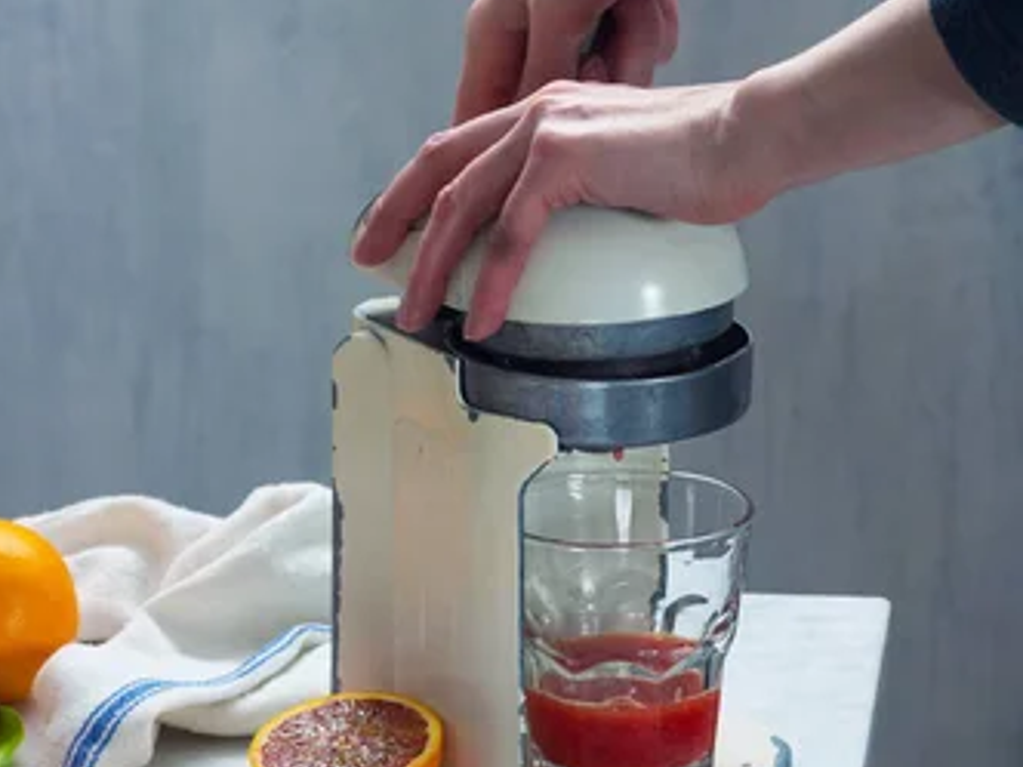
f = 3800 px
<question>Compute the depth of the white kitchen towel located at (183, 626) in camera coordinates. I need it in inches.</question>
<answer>54.0 in</answer>
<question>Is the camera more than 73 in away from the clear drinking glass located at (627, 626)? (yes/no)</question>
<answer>No</answer>
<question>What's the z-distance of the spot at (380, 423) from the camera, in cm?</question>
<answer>126.3 cm</answer>
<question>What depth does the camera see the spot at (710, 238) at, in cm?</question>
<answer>119.2 cm</answer>
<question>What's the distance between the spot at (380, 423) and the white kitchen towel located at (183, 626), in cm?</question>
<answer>14.9 cm</answer>
